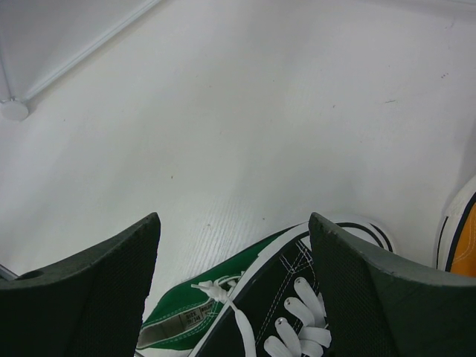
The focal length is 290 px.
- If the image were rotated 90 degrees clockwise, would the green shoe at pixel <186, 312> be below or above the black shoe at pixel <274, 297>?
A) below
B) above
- B
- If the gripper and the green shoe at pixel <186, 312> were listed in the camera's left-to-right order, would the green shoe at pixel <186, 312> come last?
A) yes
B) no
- B
